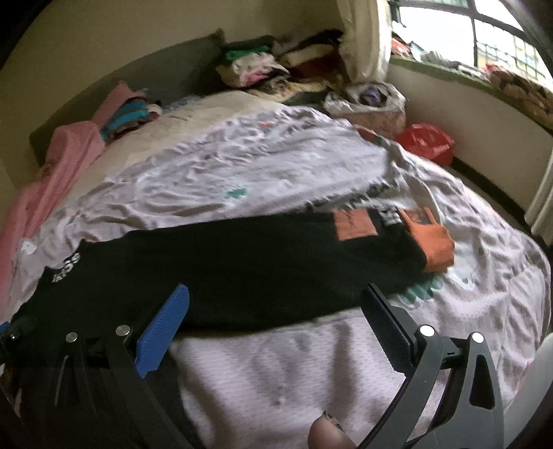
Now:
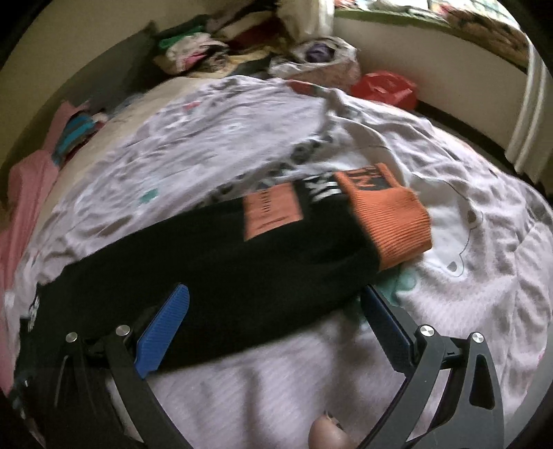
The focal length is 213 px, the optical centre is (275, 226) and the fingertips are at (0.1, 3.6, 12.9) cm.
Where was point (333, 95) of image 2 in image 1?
[394, 148]
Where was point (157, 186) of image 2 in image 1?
[244, 187]
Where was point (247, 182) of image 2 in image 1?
[335, 202]
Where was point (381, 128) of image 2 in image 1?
[428, 182]
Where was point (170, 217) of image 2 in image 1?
[269, 214]
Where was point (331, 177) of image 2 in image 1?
[396, 211]
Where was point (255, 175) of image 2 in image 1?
[341, 199]
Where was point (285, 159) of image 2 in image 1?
[363, 192]
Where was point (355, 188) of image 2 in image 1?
[411, 220]
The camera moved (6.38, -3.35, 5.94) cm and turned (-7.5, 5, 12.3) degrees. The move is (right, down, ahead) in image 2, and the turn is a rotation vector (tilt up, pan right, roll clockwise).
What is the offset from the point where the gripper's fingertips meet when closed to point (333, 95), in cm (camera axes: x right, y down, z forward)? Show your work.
Same point in image 1: (394, 148)
Lens distortion: too large to triangulate
Depth by eye ≈ 24.6 cm
Right of the camera ≈ 8.1 cm
Down from the camera ≈ -18.3 cm
Offset = (right, down, depth) - fingertips = (8.1, -18.3, 24.6) - (0.1, 3.6, 12.9) = (8.0, -21.9, 11.7) cm
Between the fingers? no
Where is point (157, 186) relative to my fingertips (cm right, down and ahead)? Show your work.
Same point in image 1: (244, 187)
Lens distortion: too large to triangulate
Depth by eye ≈ 23.9 cm
Right of the camera ≈ -15.1 cm
Down from the camera ≈ -5.1 cm
Offset = (right, down, depth) - fingertips = (-15.1, -5.1, 23.9) - (0.1, 3.6, 12.9) = (-15.2, -8.7, 11.0) cm
Between the fingers? no
